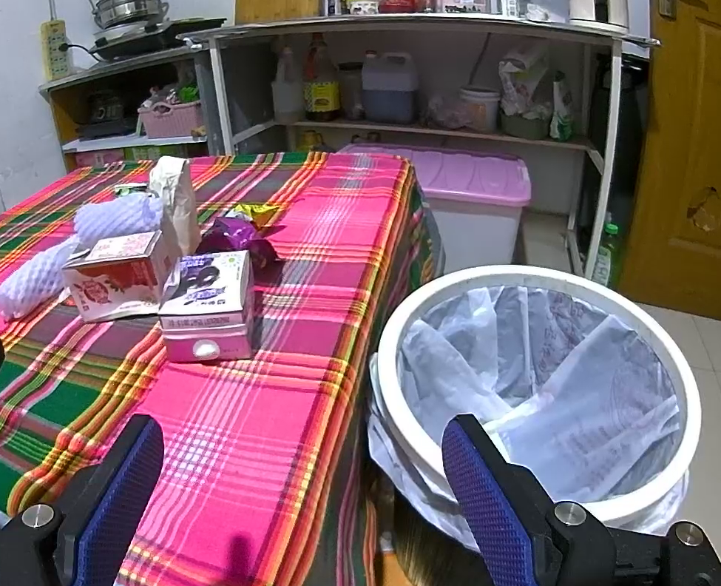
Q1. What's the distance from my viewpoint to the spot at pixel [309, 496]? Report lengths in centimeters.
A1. 18.9 cm

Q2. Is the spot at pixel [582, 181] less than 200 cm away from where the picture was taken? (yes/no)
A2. yes

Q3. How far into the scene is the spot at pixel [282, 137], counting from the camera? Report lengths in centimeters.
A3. 151.2 cm

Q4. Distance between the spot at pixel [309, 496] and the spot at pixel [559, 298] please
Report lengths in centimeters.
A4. 29.4 cm

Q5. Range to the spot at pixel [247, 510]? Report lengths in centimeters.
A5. 17.5 cm

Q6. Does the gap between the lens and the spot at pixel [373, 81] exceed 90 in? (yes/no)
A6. no

